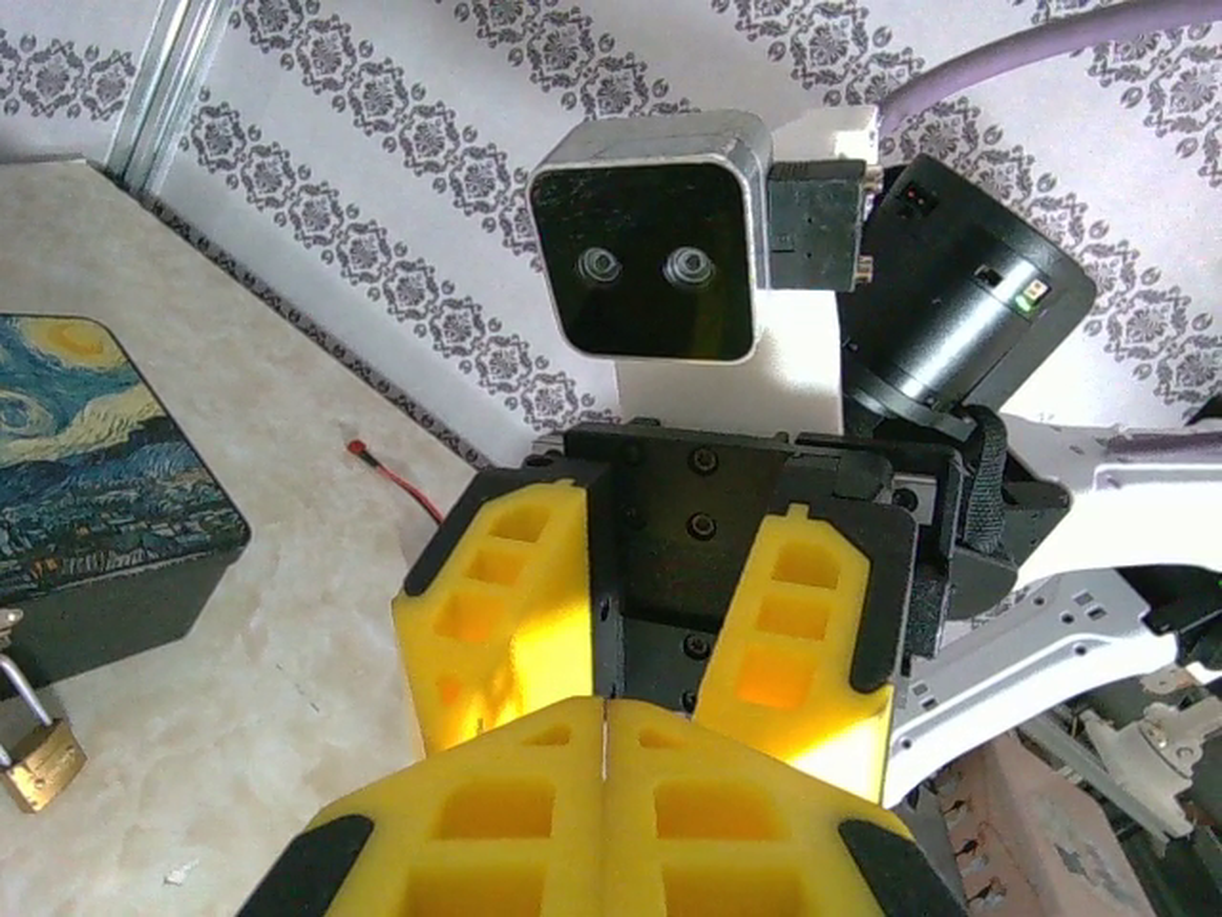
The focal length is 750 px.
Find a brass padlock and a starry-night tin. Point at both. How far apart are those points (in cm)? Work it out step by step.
Brass padlock: at (39, 759), depth ~ 31.8 cm
Starry-night tin: at (96, 497), depth ~ 35.1 cm
Difference across the image ~ 11.1 cm
Depth difference = 35.1 - 31.8 = 3.3 cm
Distance = sqrt(difference across the image**2 + depth difference**2) = sqrt(11.1**2 + 3.3**2) = 11.6 cm
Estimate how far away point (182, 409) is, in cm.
54.7
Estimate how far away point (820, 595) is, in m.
0.120
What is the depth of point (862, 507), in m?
0.134
